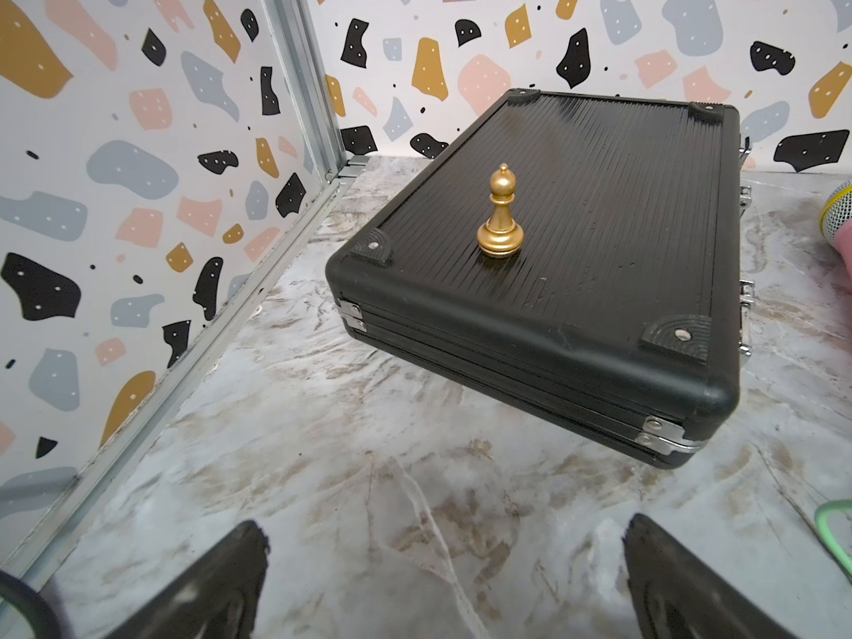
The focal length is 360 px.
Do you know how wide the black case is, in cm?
~20.5 cm
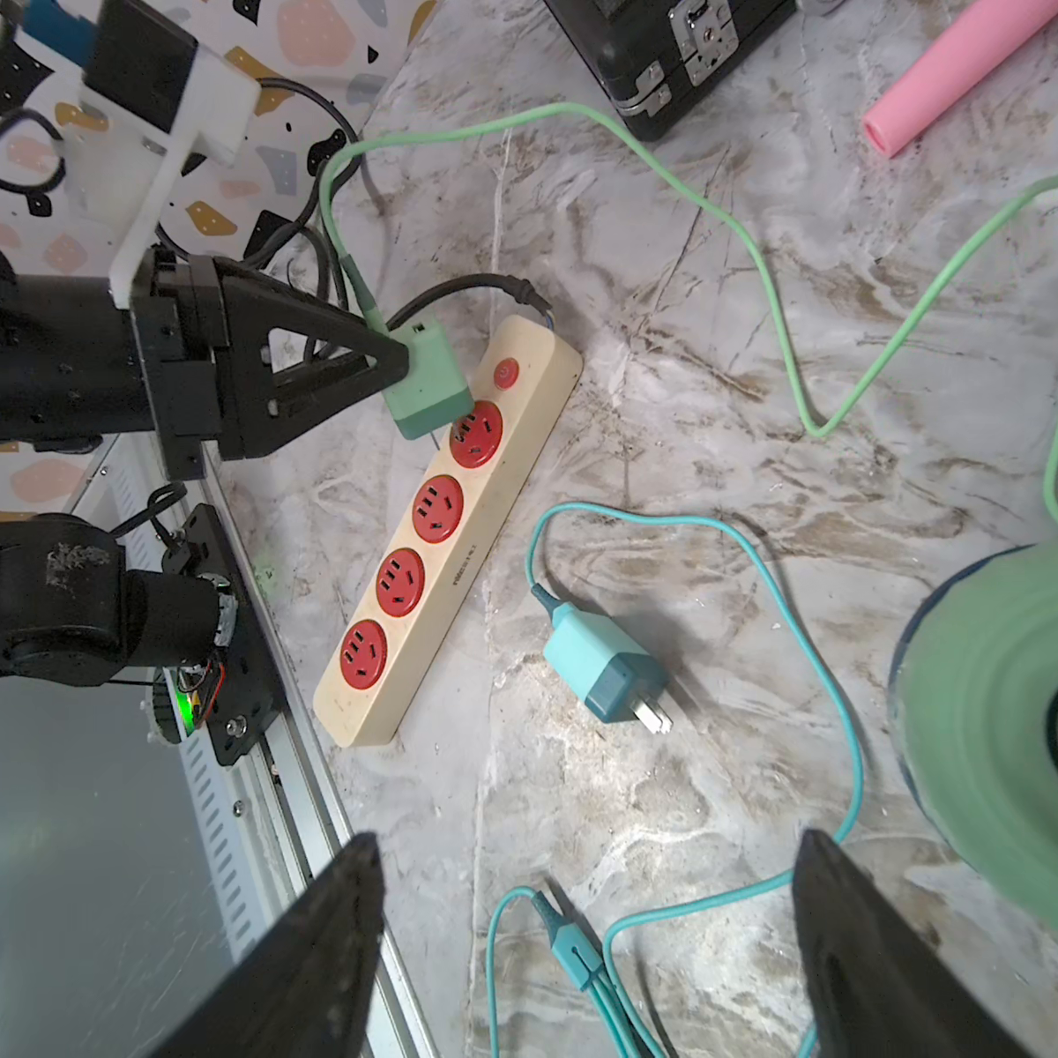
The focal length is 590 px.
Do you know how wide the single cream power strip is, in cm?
~5.2 cm
